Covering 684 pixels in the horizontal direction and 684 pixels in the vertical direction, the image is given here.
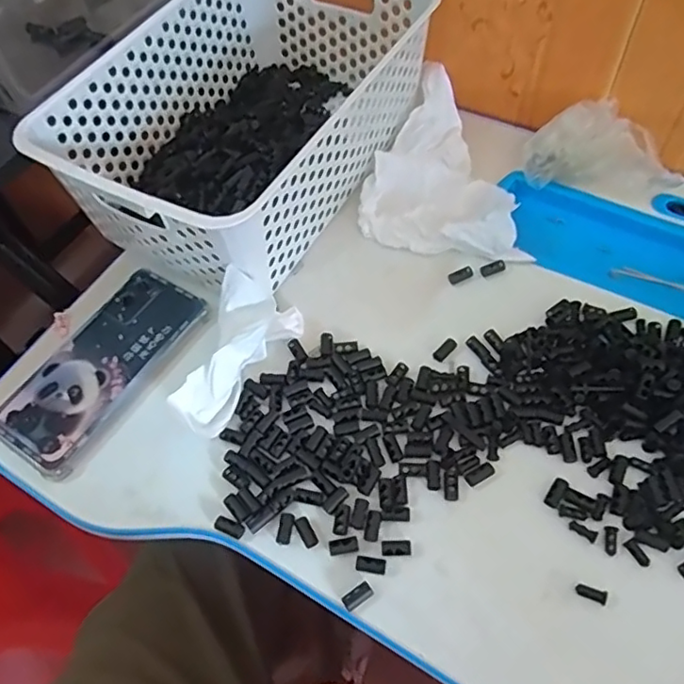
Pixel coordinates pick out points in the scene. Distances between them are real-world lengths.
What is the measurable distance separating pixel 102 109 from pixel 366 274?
25.6 centimetres

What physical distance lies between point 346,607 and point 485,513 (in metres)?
0.103

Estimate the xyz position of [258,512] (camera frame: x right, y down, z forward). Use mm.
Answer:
(-53, 108, 382)

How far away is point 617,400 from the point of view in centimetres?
39.5

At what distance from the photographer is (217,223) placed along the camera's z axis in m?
0.372

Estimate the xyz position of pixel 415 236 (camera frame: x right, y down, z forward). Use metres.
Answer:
(0.061, -0.087, 0.491)

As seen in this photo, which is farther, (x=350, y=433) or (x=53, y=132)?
(x=53, y=132)

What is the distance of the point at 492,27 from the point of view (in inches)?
20.48

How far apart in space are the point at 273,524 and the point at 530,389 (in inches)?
7.72

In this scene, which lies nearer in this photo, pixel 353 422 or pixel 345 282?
pixel 353 422

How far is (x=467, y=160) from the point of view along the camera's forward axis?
541 millimetres

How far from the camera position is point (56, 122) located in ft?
1.507

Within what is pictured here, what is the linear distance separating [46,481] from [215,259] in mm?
190

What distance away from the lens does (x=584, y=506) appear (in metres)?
0.372

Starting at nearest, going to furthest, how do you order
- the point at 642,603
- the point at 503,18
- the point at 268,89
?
the point at 642,603, the point at 503,18, the point at 268,89

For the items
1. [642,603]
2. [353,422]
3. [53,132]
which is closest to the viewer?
[642,603]

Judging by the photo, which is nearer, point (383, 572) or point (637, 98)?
point (383, 572)

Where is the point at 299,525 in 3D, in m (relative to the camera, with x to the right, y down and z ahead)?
(-0.027, 0.115, 0.376)

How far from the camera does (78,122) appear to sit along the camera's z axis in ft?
1.563

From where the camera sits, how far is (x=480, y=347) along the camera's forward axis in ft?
1.437

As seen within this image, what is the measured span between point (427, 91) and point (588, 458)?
0.357 meters

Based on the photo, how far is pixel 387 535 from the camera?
0.372m
